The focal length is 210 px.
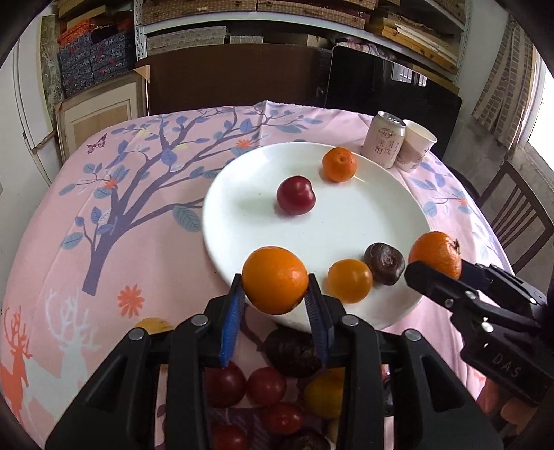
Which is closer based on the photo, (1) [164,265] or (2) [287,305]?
(2) [287,305]

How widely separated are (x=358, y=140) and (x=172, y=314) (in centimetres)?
42.5

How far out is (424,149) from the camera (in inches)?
11.23

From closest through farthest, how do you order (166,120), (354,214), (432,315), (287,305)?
(287,305), (432,315), (354,214), (166,120)

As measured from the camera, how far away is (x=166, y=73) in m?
0.706

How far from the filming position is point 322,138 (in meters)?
0.367

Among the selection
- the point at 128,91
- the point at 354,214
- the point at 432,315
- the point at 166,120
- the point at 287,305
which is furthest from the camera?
the point at 128,91

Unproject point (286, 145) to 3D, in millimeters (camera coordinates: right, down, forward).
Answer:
(17, -115, 279)

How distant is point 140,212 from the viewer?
0.224 meters

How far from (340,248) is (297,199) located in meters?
0.067

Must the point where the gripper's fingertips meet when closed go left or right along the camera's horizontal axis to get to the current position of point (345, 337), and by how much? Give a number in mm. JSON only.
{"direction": "right", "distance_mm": 28}

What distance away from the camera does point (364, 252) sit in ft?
0.646

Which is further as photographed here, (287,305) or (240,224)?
(240,224)

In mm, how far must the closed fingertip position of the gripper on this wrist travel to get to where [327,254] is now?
93

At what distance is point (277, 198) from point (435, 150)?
4.655 feet

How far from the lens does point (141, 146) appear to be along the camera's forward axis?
12.28 inches

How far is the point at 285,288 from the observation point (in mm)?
98

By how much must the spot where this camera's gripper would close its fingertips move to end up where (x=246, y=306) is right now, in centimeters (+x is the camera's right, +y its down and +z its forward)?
(-2.3, 3.2, 4.0)

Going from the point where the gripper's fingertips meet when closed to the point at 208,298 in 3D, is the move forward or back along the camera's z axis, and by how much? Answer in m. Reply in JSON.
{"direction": "forward", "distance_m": 0.042}

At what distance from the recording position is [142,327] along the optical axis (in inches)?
4.82

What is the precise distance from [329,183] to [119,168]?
33.2cm

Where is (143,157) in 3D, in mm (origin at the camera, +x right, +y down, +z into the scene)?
(-217, -117, 292)

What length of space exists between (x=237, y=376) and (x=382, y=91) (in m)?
2.672

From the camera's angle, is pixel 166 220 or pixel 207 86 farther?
pixel 207 86

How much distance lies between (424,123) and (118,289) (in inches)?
57.95

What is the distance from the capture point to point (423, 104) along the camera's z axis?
0.869 metres

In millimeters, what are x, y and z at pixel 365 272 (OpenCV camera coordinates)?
(73, 36, 156)
